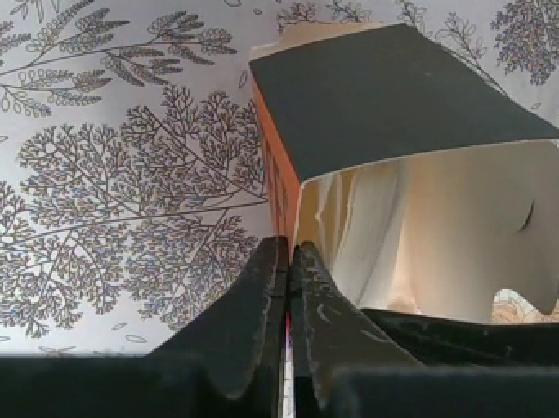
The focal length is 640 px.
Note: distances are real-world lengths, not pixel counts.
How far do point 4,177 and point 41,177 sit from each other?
0.013 meters

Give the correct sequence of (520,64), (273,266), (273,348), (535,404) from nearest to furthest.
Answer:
(535,404) → (273,348) → (273,266) → (520,64)

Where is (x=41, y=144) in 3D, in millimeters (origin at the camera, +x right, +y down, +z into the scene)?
(-86, -24, 232)

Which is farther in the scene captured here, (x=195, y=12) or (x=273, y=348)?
(x=195, y=12)

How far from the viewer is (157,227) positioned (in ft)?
0.848

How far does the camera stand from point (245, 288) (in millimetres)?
110

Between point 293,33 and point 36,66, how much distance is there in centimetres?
9.7

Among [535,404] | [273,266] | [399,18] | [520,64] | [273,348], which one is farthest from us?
[520,64]

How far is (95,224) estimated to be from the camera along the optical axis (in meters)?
0.249

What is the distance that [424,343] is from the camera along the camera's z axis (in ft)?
0.490

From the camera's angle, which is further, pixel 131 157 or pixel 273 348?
pixel 131 157

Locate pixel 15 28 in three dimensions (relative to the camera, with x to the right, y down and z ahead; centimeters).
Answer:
(-9.0, -6.2, 21.5)

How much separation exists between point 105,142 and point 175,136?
0.027 metres

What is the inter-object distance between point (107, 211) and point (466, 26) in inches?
6.80

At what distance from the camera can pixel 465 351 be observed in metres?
0.140

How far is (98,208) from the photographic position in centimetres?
24.7

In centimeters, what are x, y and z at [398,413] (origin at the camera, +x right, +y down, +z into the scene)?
(0.6, 1.0, 3.2)

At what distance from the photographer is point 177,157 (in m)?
0.251

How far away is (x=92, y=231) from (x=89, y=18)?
0.264ft

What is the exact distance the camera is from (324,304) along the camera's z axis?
3.99 inches

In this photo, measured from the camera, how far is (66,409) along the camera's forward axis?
3.3 centimetres

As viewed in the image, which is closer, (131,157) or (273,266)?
(273,266)
